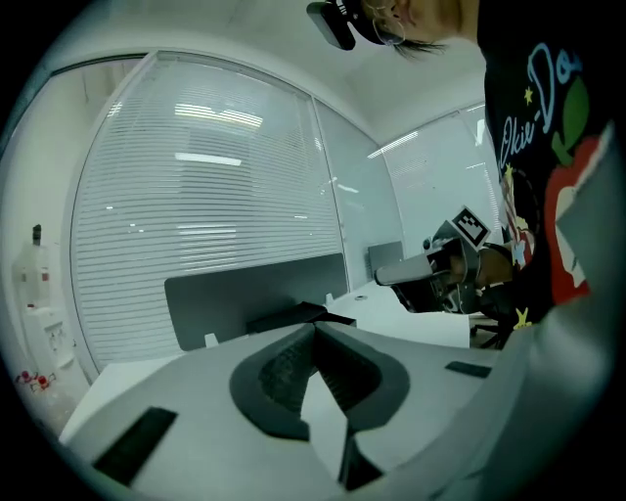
Depth estimate for the surface at <373, 214>, please. approximately 119.7 centimeters
the surface at <401, 198> or the surface at <202, 151> nearer to camera the surface at <202, 151>
Tell me the distance between the surface at <202, 151> and the surface at <284, 159>. approximately 38.8 centimeters
How far into the scene is the surface at <367, 204>, counting from the camera? approximately 115.3 centimeters
